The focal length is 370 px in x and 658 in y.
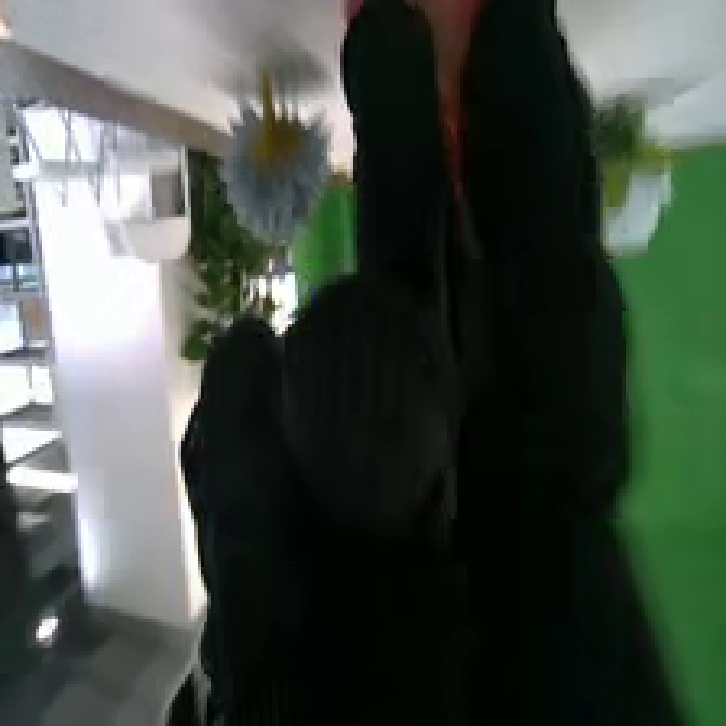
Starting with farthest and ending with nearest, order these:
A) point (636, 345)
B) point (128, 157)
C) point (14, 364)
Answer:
1. point (14, 364)
2. point (128, 157)
3. point (636, 345)

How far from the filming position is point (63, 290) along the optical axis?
8.366 feet

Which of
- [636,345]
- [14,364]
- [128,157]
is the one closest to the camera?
[636,345]

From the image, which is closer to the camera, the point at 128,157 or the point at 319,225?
the point at 319,225

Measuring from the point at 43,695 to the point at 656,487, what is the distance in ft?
12.314

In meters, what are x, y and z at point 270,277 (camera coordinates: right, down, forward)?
(-0.730, -0.357, 2.790)

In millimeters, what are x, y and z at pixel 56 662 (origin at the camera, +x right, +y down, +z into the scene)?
(-2381, 1309, 2794)

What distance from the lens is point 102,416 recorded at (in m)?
2.627

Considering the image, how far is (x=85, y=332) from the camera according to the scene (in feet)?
8.393

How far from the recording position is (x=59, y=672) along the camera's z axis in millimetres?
2746

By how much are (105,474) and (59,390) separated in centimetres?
47.7

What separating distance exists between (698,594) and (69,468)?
362.7 centimetres

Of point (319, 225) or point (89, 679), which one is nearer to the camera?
point (319, 225)

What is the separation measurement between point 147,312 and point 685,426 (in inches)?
110.32

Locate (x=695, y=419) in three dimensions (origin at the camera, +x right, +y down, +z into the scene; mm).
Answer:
(917, 93, 1012)

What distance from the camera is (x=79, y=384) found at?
2.625 meters

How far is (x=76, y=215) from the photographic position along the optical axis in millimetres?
2454

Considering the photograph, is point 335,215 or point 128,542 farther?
point 128,542

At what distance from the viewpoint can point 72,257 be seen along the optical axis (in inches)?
98.44

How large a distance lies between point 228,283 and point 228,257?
124mm

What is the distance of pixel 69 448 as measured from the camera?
2715 mm

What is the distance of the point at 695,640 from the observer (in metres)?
1.077

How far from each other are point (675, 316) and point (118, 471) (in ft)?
10.456
